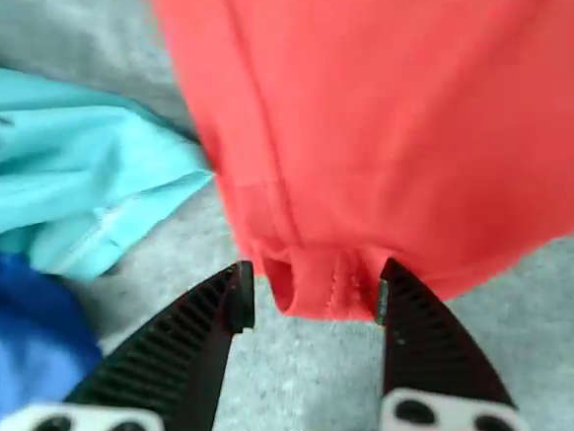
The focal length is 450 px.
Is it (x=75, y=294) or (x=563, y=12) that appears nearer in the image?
(x=563, y=12)

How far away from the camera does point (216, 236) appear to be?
0.20m

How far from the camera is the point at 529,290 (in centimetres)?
21.4

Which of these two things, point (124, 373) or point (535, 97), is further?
point (535, 97)

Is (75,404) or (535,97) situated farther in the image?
(535,97)

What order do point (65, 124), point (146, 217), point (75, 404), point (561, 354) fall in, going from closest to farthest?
point (75, 404)
point (65, 124)
point (146, 217)
point (561, 354)

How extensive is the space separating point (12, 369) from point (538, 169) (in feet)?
0.71

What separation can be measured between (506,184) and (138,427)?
15.6cm

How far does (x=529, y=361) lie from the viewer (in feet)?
0.77

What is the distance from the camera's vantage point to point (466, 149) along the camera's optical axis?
0.17 m

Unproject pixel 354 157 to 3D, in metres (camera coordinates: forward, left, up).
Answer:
(0.173, -0.026, 0.022)

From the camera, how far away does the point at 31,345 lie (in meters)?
0.18

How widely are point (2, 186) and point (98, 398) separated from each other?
0.328 ft

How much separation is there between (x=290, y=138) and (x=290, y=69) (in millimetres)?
25

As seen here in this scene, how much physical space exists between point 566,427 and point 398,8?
0.24 meters

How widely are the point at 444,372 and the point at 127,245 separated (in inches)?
5.67

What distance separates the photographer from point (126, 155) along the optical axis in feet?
0.54

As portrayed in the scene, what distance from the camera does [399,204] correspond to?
0.579 ft

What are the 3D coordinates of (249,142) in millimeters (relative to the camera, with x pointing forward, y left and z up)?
(172, 15, 28)

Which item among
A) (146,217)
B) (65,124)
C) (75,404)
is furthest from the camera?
(146,217)

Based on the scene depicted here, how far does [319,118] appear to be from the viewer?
0.554 feet

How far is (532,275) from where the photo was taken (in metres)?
0.21

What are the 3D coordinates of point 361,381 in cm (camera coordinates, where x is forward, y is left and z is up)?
(23.9, -3.9, -8.6)
